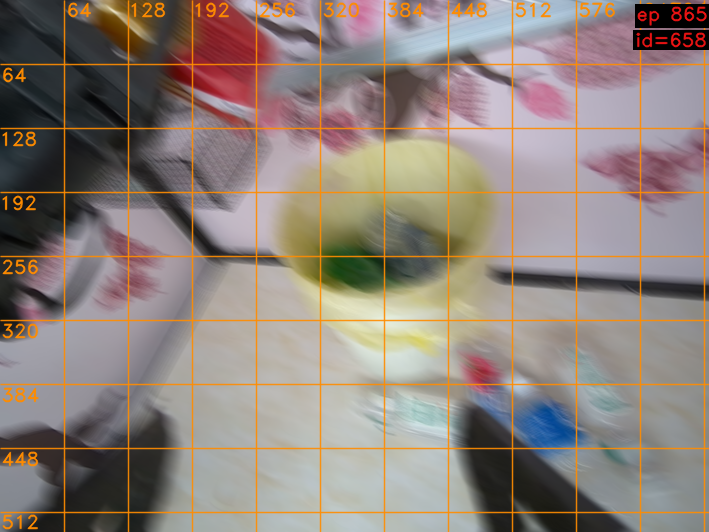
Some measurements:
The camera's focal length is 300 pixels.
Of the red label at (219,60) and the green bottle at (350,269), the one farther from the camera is the green bottle.
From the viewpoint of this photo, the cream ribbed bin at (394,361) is 460 mm away.
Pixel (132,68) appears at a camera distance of 122 mm.
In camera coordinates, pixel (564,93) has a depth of 404 mm.
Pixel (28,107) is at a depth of 114 mm.
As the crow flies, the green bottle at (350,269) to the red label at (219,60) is 365 mm.
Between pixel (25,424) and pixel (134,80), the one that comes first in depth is pixel (134,80).
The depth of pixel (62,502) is 56 mm.
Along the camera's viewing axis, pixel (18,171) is 116 mm out.
